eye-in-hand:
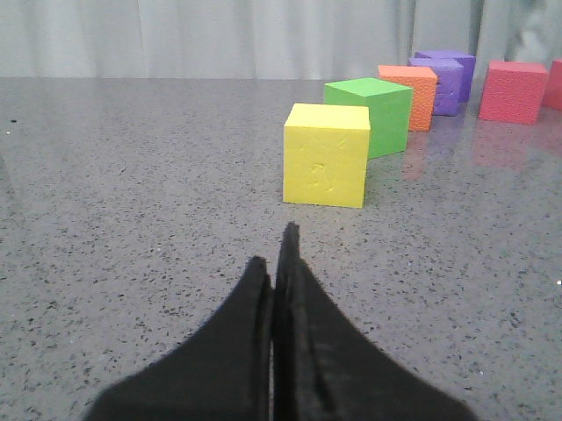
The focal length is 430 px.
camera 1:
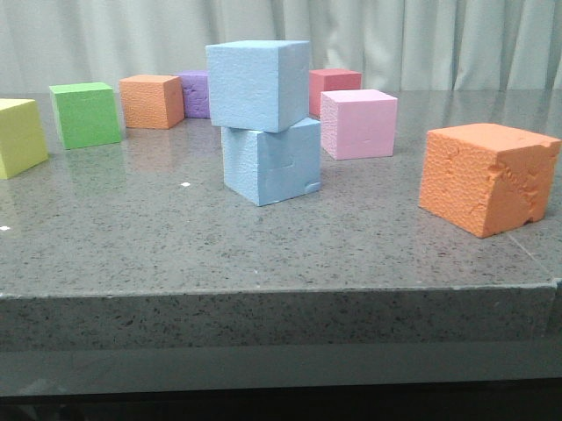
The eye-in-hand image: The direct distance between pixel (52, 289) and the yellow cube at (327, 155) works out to 7.5 inches.
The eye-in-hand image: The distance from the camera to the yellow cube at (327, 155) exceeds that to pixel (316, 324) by 8.8 inches.
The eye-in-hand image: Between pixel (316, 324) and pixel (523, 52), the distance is 31.7 inches.
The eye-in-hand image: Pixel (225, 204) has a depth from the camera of 12.8 inches.
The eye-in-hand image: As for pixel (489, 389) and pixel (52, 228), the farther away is pixel (52, 228).
